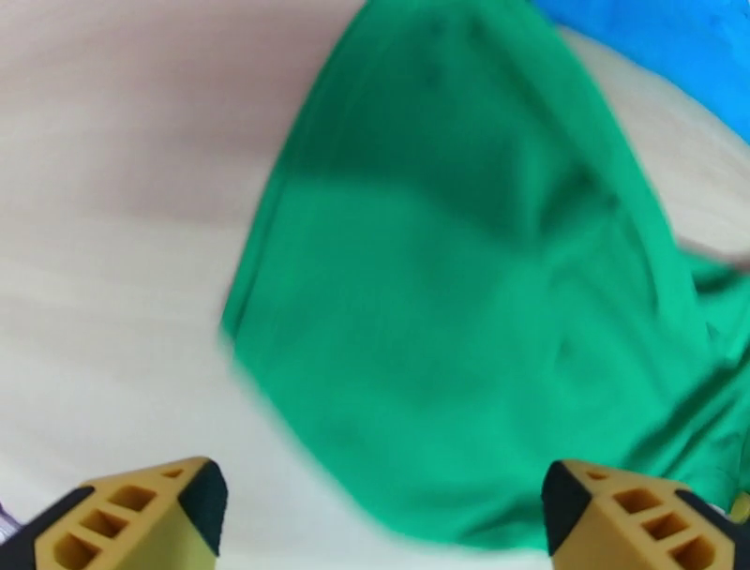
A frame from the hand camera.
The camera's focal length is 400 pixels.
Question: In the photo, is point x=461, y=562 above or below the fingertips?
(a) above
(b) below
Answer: (b)

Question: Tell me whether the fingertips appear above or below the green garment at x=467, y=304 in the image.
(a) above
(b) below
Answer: (b)

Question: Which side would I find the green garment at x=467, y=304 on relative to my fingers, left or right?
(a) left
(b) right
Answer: (b)

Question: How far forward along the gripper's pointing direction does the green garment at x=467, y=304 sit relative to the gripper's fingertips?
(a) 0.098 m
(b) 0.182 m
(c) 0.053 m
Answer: (a)

